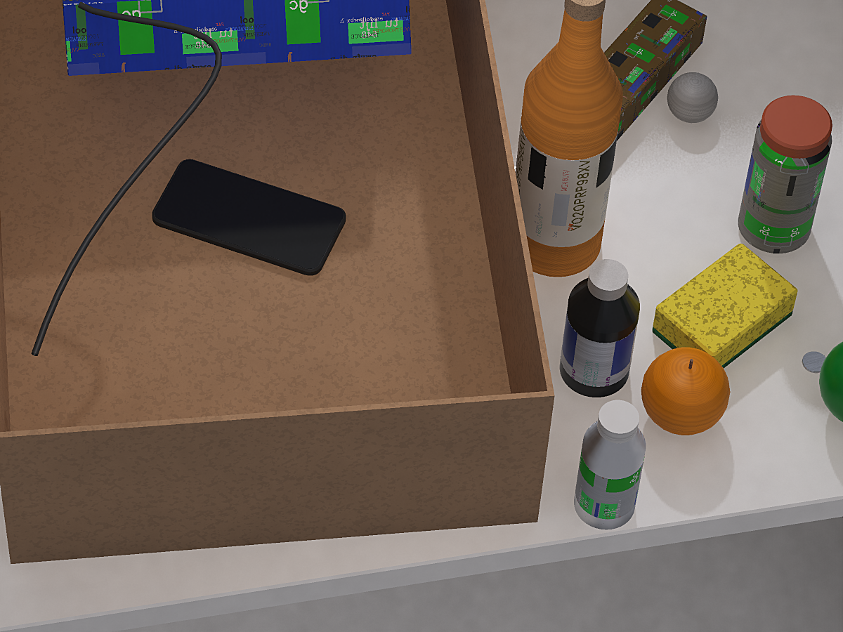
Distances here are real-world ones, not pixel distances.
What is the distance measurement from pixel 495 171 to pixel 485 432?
0.859 feet

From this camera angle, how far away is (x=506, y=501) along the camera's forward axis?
2262 millimetres

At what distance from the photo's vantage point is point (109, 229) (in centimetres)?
243.7

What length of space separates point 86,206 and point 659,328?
0.477 m

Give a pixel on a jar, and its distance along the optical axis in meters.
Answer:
(785,174), 2.365 meters

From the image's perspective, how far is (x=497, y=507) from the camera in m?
2.268

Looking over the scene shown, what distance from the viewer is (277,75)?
100.05 inches

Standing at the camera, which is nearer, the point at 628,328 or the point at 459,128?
the point at 628,328

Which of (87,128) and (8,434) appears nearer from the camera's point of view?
(8,434)

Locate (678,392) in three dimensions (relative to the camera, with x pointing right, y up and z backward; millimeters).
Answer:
(197, -59, -2298)

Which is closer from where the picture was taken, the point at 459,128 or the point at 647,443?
the point at 647,443

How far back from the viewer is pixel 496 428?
7.153 feet

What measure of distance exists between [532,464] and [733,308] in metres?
0.252

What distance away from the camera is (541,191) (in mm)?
2349

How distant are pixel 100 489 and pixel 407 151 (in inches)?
18.37

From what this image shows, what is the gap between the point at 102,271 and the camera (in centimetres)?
241.2

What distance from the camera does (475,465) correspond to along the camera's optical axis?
2217 millimetres

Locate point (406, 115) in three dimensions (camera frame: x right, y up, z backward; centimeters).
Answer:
(-1.3, 16.9, -252.1)
